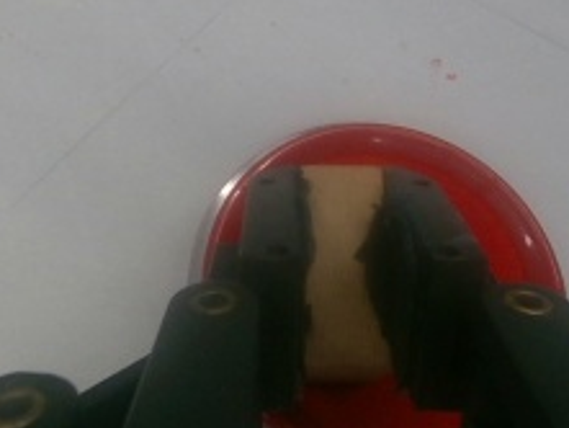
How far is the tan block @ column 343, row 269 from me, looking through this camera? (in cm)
The tan block @ column 343, row 269 sits about 9.1 centimetres away.

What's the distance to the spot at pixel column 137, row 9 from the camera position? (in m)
Maybe 0.160 metres.

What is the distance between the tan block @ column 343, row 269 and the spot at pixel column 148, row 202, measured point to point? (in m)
Around 0.061 metres.

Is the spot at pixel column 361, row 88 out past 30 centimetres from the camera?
nope

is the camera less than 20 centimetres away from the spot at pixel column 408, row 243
yep

